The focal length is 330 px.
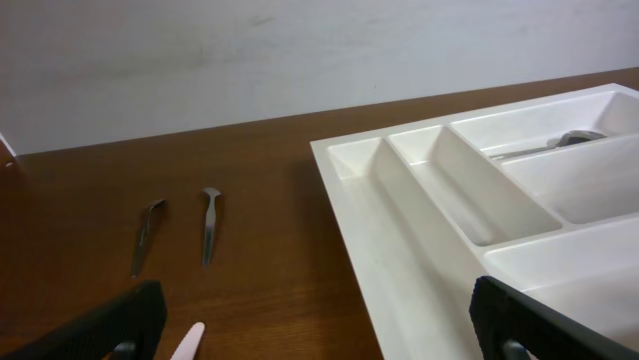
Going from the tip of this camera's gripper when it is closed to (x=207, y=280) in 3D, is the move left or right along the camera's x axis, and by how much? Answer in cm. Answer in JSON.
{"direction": "left", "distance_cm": 10.9}

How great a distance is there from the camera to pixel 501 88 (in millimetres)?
606

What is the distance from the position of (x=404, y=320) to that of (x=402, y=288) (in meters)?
0.03

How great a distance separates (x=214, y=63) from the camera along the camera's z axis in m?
0.54

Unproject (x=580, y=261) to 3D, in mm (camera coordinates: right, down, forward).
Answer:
(208, 64, 257)

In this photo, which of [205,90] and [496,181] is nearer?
[496,181]

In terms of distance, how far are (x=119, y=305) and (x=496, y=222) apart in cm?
34.3

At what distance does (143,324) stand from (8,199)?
56.7cm

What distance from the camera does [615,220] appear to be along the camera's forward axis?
0.25 metres

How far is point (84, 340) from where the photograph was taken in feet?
0.21

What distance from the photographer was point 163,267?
1.082ft

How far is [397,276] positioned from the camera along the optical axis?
0.30m

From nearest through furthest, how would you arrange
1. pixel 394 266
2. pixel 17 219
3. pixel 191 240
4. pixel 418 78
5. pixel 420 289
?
1. pixel 420 289
2. pixel 394 266
3. pixel 191 240
4. pixel 17 219
5. pixel 418 78

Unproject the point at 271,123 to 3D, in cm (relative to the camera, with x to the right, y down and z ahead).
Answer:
(-9.1, -10.4, 59.1)

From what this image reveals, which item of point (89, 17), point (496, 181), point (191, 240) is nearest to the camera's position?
point (496, 181)

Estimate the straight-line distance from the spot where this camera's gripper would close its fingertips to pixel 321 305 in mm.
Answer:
195

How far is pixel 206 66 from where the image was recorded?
54.1 centimetres

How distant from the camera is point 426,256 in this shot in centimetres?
30.7

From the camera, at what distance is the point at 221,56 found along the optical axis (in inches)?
21.08

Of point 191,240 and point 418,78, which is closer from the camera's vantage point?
point 191,240

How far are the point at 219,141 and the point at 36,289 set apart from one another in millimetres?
312

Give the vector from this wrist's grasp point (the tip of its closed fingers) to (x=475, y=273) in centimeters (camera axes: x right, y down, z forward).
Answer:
(11.8, 3.6, 14.9)

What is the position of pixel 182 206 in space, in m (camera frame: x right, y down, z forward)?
(-0.177, 0.032, 0.411)

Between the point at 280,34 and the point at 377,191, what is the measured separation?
0.31 metres

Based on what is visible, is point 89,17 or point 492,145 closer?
point 492,145

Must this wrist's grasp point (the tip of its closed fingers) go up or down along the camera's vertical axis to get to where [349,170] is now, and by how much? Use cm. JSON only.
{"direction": "up", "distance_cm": 4.7}

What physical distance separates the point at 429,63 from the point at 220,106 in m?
0.39
